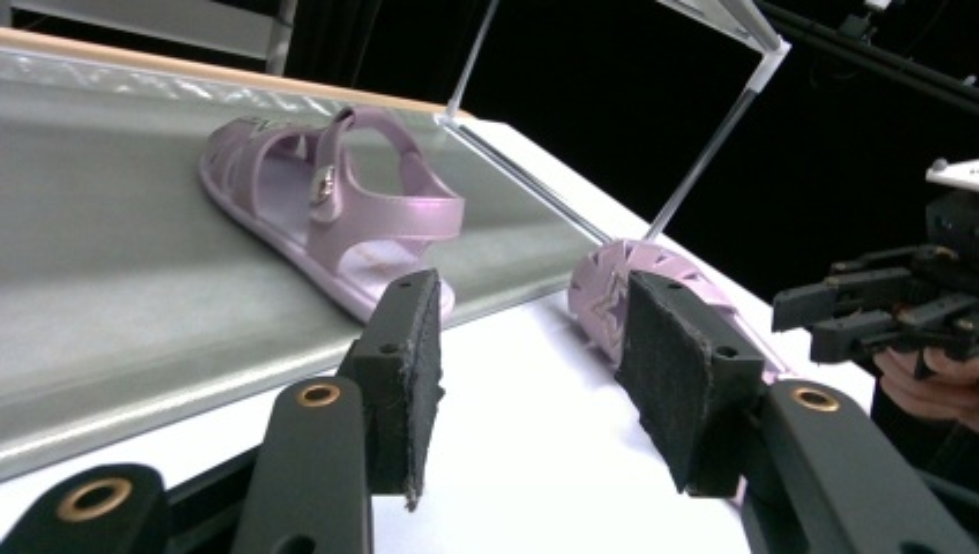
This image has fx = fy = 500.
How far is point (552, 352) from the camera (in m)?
0.284
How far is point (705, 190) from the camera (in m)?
1.226
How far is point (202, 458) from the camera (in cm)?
15.7
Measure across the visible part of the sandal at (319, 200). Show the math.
Actual size ≈ 8.5 cm
Edge pixels: (275, 248), (396, 118)
Size in the image = √((396 - 275)² + (248 - 118)²) = 178 px
